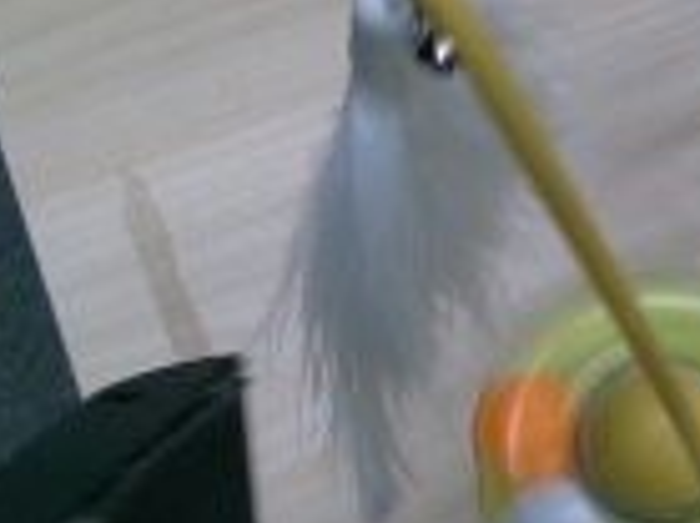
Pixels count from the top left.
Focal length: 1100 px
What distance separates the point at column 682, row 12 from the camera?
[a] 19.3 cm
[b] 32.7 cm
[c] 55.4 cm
[b] 32.7 cm
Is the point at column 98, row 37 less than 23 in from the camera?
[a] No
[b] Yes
[b] Yes
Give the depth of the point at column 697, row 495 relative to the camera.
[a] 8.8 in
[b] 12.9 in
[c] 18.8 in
[a] 8.8 in
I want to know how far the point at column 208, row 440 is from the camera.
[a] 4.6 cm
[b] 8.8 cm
[b] 8.8 cm
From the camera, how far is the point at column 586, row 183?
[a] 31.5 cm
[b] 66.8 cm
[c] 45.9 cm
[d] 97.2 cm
[a] 31.5 cm
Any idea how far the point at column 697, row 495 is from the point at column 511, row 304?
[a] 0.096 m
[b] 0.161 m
[a] 0.096 m
